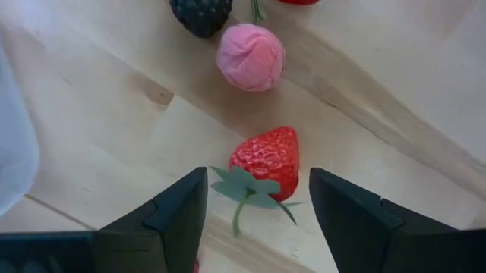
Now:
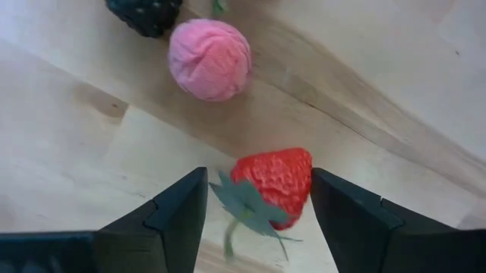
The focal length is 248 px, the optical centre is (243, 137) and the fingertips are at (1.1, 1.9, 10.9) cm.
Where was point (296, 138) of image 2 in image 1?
[317, 133]
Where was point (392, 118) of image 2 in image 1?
[403, 121]
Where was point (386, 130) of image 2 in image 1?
[398, 131]
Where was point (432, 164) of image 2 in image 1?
[440, 167]
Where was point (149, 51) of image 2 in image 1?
[197, 50]
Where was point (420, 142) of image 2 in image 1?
[428, 145]
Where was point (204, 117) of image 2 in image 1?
[238, 109]
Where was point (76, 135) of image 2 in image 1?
[126, 119]
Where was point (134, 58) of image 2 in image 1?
[184, 55]
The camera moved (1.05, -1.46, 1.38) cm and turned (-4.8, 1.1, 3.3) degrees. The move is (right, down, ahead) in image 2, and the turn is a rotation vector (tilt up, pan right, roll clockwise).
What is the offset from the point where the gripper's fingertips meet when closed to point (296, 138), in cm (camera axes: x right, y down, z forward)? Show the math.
Same point in image 1: (317, 133)
Lens distortion: small
Without the rotation = (317, 133) rotated by (4.8, -1.1, -3.3) degrees = (311, 108)
Shift in y = 108 - 138 = -30 px
Pixels from centre = 108 - 137 = -29 px
Depth = (focal length * move down - pixels from centre * move ahead) / shift = (248 * (-1.46) - (-29) * 1.38) / (-30) = (-362.08 - (-40.02)) / (-30) = -322.06 / (-30) = 10.7 cm
Right of the camera = (x - centre x) * depth / focal length = (296 - 243) * 10.7 / 248 = 2.3 cm
Down from the camera = (y - centre y) * depth / focal length = (138 - 137) * 10.7 / 248 = 0.0 cm
From the fingertips = (right, down, depth) - fingertips = (2.3, 0.0, 10.7) - (1.1, 1.9, 10.9) = (1.2, -1.9, -0.2) cm
Would the fingertips close on that exact spot? maybe
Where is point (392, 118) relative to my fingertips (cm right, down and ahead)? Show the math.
Same point in image 1: (403, 121)
Lens distortion: small
Without the rotation = (403, 121) rotated by (4.8, -1.1, -3.3) degrees = (396, 91)
Shift in y = 91 - 118 = -27 px
Pixels from centre = 91 - 137 = -46 px
Depth = (focal length * move down - pixels from centre * move ahead) / shift = (248 * (-1.46) - (-46) * 1.38) / (-27) = (-362.08 - (-63.48)) / (-27) = -298.6 / (-27) = 11.1 cm
Right of the camera = (x - centre x) * depth / focal length = (392 - 243) * 11.1 / 248 = 6.7 cm
Down from the camera = (y - centre y) * depth / focal length = (118 - 137) * 11.1 / 248 = -0.9 cm
From the fingertips = (right, down, depth) - fingertips = (6.7, -0.9, 11.1) - (1.1, 1.9, 10.9) = (5.6, -2.8, 0.2) cm
Would the fingertips close on that exact spot? no
